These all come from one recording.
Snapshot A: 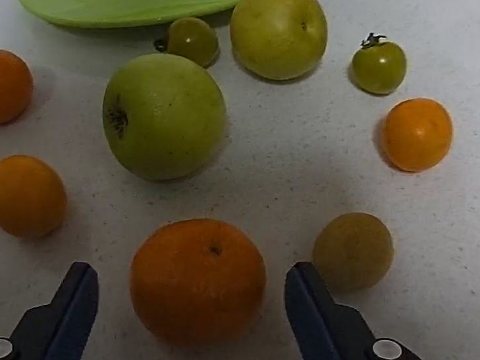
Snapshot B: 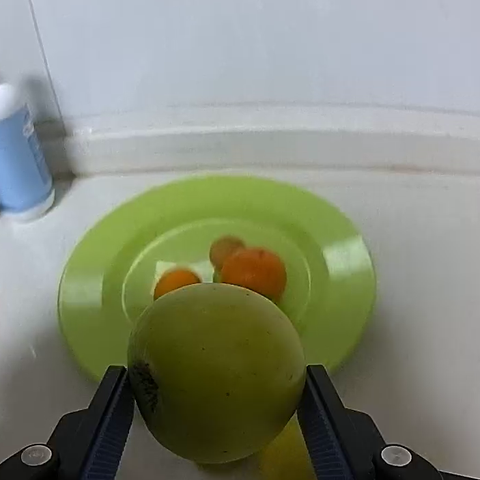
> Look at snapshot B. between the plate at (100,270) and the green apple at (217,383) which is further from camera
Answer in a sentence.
I think the plate.
